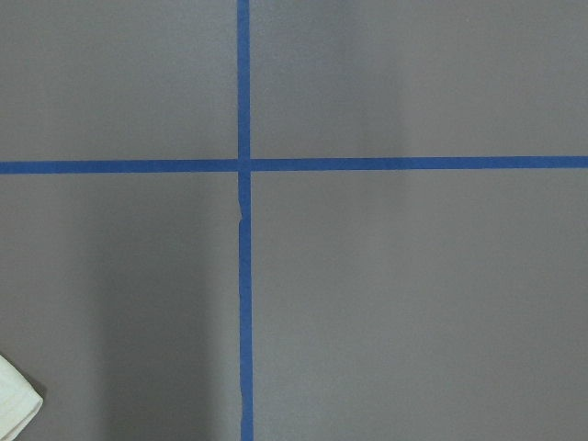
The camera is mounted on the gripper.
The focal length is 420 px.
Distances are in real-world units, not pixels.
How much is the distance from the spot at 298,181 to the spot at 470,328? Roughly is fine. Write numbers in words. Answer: Eighteen centimetres
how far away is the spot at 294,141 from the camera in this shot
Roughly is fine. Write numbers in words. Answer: Thirty-four centimetres
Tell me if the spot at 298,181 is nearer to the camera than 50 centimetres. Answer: Yes
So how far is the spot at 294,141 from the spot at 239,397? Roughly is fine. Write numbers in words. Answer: Twenty-one centimetres
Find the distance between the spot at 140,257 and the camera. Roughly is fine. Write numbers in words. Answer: Thirty-four centimetres
